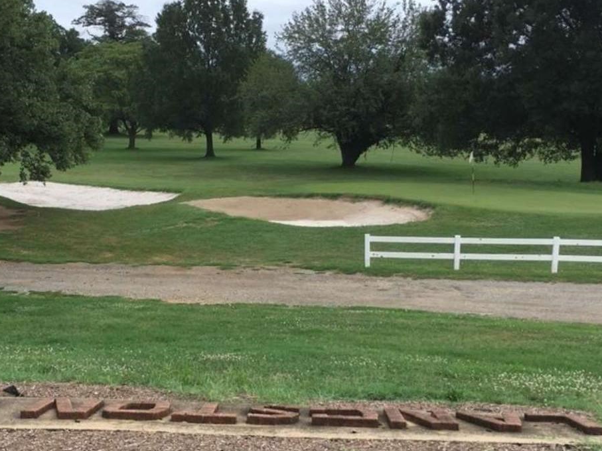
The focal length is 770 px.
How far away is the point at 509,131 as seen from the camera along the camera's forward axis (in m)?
40.4

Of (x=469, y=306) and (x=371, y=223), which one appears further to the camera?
(x=371, y=223)

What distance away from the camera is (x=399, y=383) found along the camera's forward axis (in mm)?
7466

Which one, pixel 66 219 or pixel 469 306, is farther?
pixel 66 219

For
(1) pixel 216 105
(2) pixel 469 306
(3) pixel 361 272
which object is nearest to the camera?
(2) pixel 469 306

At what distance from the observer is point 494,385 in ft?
25.0

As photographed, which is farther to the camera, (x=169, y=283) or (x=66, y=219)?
(x=66, y=219)

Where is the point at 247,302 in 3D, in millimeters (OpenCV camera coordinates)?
(-1080, 1551, 15398)

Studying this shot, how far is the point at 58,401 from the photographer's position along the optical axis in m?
5.09

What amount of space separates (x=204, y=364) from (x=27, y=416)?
3.59 meters

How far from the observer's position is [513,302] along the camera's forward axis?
15.8 metres

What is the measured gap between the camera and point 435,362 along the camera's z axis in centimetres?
905

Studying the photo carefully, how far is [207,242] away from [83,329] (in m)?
11.8

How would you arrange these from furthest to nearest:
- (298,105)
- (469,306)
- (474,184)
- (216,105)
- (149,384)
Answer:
(216,105), (298,105), (474,184), (469,306), (149,384)

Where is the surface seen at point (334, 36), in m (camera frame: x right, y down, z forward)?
(2.08, -11.76, 48.75)

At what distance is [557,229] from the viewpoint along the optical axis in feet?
79.3

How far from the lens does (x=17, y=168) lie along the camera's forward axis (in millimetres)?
51883

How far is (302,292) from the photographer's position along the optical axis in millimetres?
16710

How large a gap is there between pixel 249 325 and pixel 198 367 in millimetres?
4448

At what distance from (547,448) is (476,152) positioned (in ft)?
129

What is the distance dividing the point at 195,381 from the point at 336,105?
4078cm

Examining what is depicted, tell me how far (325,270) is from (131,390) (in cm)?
1361

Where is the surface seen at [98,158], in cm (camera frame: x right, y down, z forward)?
(-1760, -585, 6645)
